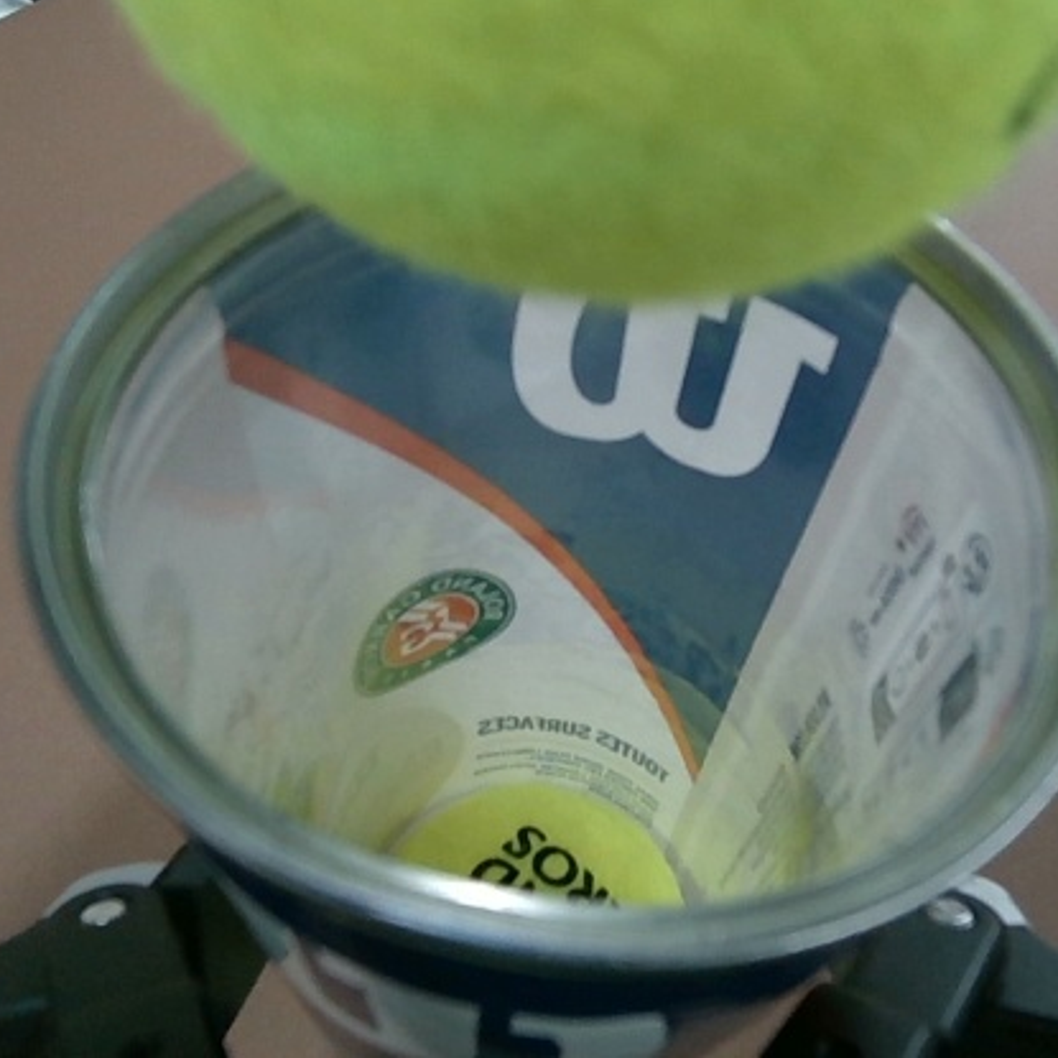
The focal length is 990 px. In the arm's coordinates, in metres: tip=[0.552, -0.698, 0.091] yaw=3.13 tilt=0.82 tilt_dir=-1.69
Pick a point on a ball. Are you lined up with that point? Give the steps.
Ball: pixel (638, 36)
Going straight down, the gripper lands at: (557, 830)
Gap right in the image ≈ 0.000 m
Gap up in the image ≈ 0.002 m
Image right, in the arm's axes = (cos(yaw), sin(yaw)) = (cos(3.13), sin(3.13)) = (-1.000, 0.012)
Image up, in the arm's axes = (-sin(yaw), cos(yaw)) = (-0.012, -1.000)
Move = gap right × image right + gap up × image up = 0.000 × (-1.000, 0.012) + 0.002 × (-0.012, -1.000) = (0.000, -0.002) m
Target = tip + move = (0.552, -0.698) + (0.000, -0.002) = (0.552, -0.700) m
Length of the move = √(0.000² + (-0.002)²) = 0.002 m
Lined up (within 0.02 m)? 0.002 < 0.02, so yes
